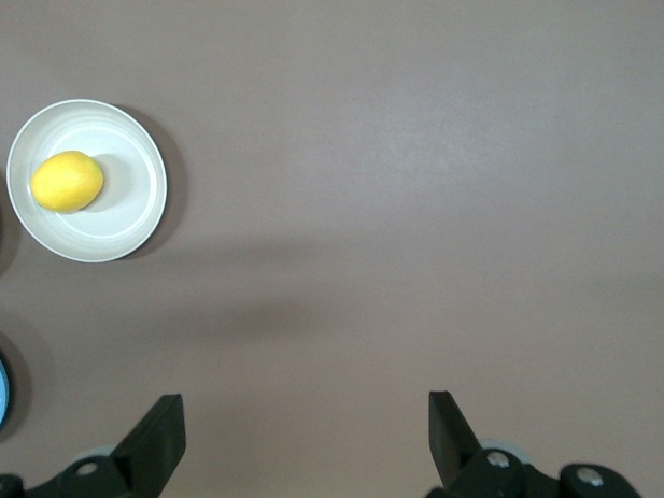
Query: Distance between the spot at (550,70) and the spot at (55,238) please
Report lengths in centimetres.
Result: ~65.1 centimetres
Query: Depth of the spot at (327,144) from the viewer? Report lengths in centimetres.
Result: ~51.9 centimetres
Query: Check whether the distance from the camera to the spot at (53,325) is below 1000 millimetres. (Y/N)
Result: Y
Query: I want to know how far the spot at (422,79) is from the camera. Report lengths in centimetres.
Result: ~50.5 centimetres
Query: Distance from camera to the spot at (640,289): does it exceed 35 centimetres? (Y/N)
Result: Y
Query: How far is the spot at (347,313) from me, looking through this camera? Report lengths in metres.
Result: ~0.547 metres
